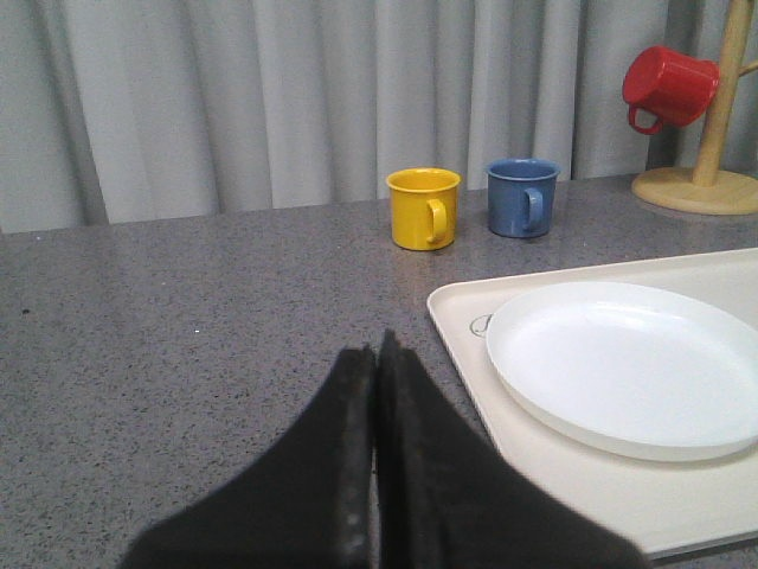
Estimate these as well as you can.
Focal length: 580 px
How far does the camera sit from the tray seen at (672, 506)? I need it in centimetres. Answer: Roughly 29.2 cm.
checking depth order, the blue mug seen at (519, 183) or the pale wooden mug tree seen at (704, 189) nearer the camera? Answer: The blue mug.
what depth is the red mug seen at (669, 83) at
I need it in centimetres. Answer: Roughly 61.7 cm.
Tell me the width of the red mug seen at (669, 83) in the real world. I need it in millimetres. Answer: Roughly 91 mm.
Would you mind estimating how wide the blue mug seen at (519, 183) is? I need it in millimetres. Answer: Roughly 66 mm.
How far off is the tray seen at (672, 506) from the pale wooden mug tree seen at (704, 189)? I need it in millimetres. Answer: Roughly 508 mm.
